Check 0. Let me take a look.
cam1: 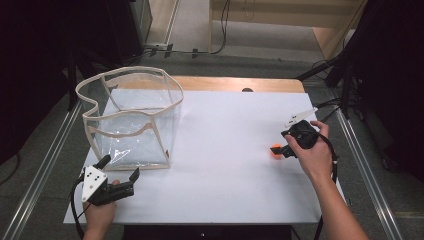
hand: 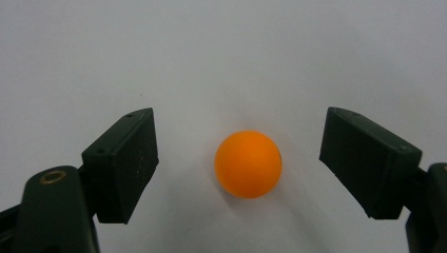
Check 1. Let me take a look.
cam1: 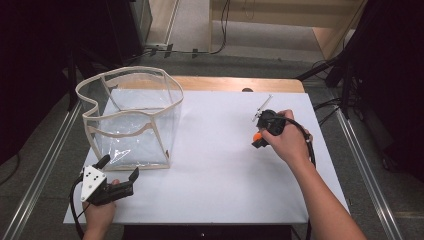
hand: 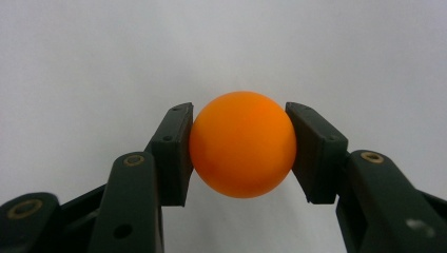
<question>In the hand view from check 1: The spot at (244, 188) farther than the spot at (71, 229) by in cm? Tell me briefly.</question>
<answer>I'd say 2.4 centimetres.</answer>
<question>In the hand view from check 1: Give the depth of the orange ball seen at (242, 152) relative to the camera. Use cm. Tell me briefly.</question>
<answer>The orange ball seen at (242, 152) sits about 8.4 centimetres away.</answer>
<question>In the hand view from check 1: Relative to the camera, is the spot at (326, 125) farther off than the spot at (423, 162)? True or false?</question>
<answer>false</answer>
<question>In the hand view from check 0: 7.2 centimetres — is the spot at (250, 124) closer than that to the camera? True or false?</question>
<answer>false</answer>
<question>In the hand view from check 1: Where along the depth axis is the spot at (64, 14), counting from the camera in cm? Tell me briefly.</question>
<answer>The spot at (64, 14) sits about 15.6 centimetres away.</answer>
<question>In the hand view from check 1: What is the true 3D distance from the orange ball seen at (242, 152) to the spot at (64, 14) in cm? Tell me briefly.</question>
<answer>Somewhere around 16.2 centimetres.</answer>
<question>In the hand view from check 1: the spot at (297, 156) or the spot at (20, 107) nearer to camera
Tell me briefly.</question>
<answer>The spot at (297, 156), it seems.</answer>
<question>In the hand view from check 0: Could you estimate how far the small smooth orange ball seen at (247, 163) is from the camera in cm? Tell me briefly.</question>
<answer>12.3 centimetres, roughly.</answer>
